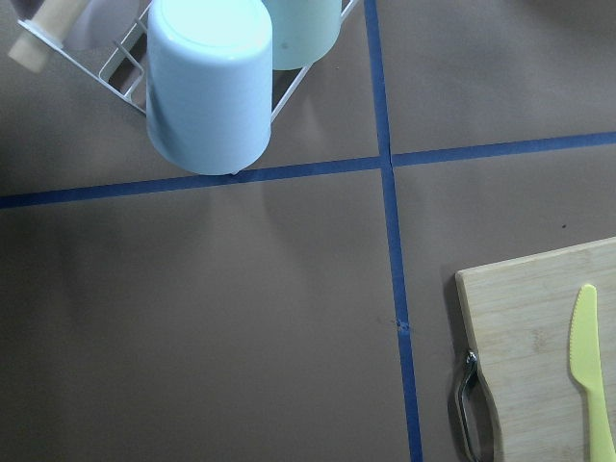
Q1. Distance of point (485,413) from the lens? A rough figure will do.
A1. Approximately 0.36 meters.

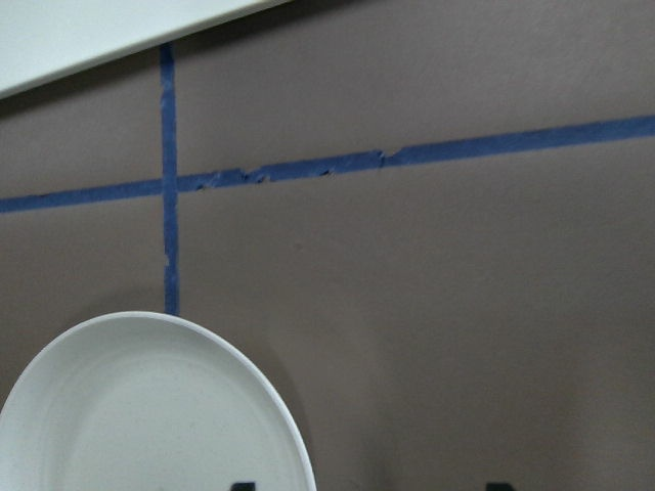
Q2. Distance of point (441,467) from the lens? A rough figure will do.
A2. Approximately 0.23 meters.

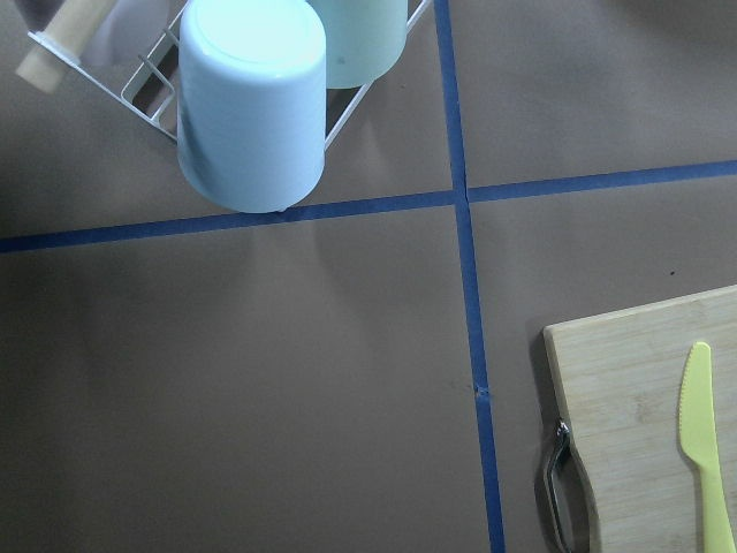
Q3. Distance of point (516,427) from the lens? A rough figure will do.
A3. Approximately 0.36 meters.

